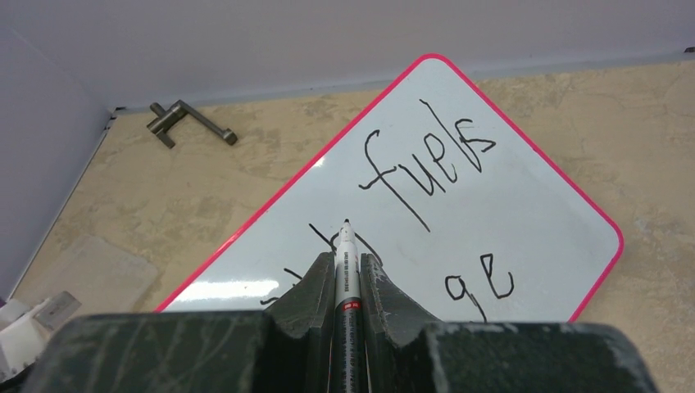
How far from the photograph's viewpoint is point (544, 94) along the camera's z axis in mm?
528

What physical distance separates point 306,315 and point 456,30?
563mm

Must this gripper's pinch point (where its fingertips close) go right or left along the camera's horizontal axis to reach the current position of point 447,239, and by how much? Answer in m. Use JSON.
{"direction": "right", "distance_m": 0.092}

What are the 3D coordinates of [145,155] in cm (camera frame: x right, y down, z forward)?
(-41.6, -9.1, 70.4)

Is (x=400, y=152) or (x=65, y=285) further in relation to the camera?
(x=65, y=285)

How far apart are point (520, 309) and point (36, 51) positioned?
0.966 metres

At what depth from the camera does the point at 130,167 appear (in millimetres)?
700

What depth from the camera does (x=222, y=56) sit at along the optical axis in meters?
0.652

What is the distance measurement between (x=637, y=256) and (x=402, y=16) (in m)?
0.439

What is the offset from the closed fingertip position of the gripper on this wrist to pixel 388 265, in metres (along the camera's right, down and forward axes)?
(0.034, 0.034, 0.185)

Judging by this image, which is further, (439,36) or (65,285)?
(65,285)

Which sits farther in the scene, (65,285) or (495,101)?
(65,285)

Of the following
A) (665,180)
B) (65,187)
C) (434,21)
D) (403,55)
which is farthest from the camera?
(65,187)

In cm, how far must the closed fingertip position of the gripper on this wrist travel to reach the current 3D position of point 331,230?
18.3

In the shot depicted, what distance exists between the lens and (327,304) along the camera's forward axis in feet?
0.304

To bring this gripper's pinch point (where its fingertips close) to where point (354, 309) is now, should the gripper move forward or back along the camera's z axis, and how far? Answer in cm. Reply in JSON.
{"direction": "back", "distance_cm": 3.8}

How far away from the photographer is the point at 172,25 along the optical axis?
60.6cm

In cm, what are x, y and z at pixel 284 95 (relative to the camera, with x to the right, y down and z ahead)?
(-13.3, -20.4, 68.3)

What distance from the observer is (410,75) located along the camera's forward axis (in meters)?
0.366

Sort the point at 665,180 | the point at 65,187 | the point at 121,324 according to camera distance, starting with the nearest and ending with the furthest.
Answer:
1. the point at 121,324
2. the point at 665,180
3. the point at 65,187

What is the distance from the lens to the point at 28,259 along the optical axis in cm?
68.7

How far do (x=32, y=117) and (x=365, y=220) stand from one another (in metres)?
0.769

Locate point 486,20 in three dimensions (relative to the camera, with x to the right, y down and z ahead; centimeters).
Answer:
(19.3, -26.5, 51.4)

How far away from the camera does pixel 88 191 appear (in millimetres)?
699

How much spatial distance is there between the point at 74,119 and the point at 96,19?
0.265 m

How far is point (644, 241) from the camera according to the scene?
0.397 m

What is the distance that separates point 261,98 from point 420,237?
0.491 metres
